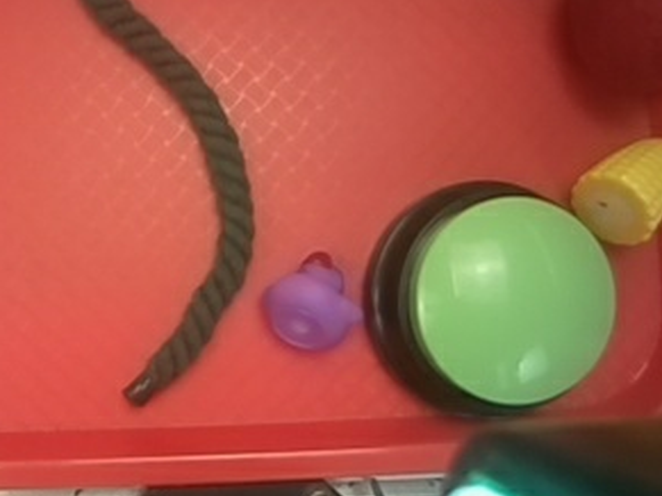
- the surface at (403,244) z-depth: 0.279 metres
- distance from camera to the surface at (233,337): 0.283 metres
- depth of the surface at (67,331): 0.269 metres
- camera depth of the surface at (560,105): 0.318 metres
